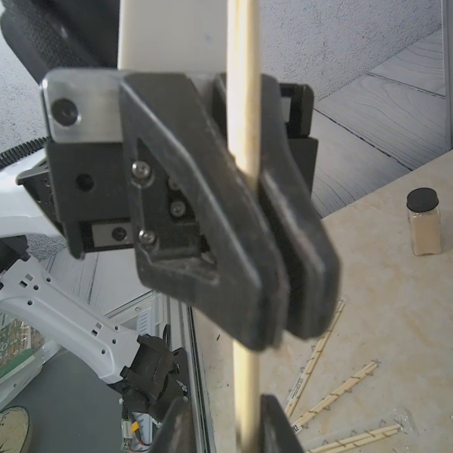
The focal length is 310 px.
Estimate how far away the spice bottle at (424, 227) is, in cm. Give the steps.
Physical size ~ 10.7 cm
Opposite edges: (420, 187), (428, 254)
Size in the image = sqrt((428 - 420)**2 + (254 - 187)**2) = 67 px
Distance from the camera = focal length * physical size / size in the image = 310 * 10.7 / 67 = 49.5 cm
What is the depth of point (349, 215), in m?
0.672
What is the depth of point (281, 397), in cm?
45.9
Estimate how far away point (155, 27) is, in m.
0.102
